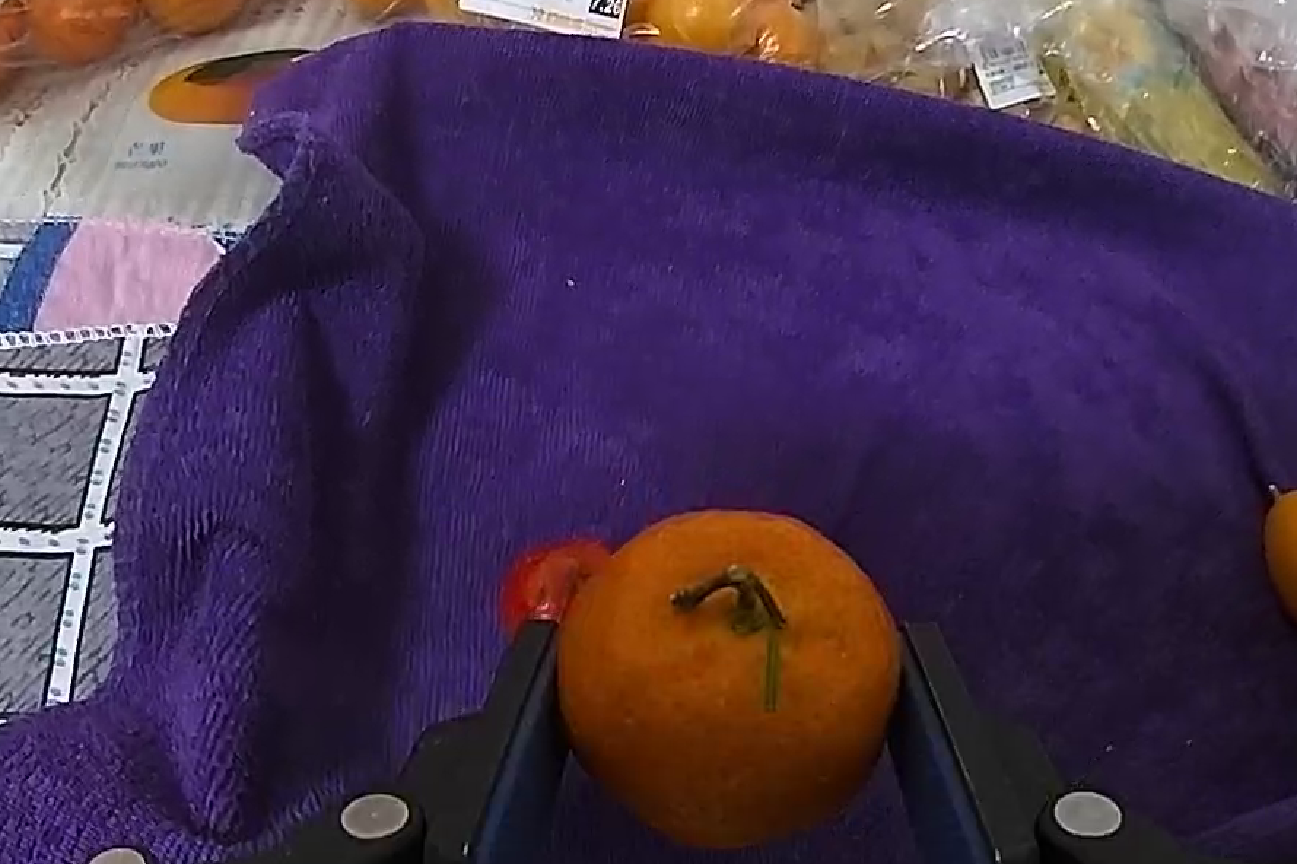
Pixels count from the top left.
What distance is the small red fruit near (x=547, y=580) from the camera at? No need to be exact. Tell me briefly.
Looks like 14 cm.
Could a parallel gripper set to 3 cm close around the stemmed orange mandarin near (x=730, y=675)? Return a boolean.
false
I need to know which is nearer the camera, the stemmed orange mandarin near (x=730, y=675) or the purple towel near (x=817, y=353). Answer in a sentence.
The stemmed orange mandarin is closer to the camera.
